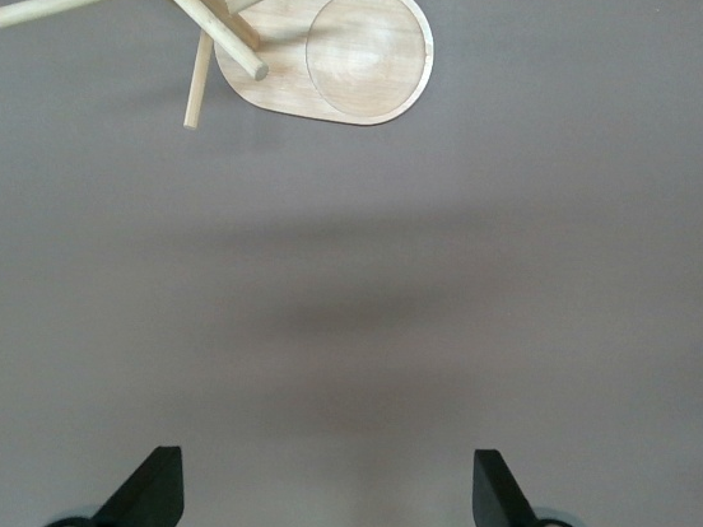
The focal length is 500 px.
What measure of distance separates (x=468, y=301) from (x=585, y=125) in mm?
227

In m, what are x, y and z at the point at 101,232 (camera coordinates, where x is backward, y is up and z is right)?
(-0.552, 0.035, -0.278)

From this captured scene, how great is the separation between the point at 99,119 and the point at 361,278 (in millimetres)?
324

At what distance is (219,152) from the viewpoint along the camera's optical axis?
0.527 metres

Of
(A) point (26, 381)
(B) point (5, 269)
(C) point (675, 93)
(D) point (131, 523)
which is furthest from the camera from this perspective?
(A) point (26, 381)

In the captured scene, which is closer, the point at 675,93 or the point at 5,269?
the point at 675,93

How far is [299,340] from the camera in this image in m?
0.586

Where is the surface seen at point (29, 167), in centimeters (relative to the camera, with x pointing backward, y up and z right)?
(-53.2, 10.3, -34.4)

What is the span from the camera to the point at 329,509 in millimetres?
654

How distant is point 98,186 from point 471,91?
1.344ft

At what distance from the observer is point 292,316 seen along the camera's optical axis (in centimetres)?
57.8

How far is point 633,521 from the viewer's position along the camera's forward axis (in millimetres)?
656

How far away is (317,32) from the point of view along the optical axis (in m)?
0.488

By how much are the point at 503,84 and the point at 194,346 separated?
1.488 feet

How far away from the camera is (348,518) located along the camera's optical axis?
2.159 ft

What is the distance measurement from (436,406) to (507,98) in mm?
368

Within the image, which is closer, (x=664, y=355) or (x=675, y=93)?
(x=675, y=93)

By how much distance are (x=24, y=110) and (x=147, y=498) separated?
0.532 metres

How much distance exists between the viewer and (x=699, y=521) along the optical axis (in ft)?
2.150

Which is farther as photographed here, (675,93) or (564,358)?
(564,358)

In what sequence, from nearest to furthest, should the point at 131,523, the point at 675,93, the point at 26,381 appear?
the point at 131,523 < the point at 675,93 < the point at 26,381

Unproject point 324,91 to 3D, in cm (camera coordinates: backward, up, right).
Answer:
(-50.4, 17.5, -2.8)

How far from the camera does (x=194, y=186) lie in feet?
1.763
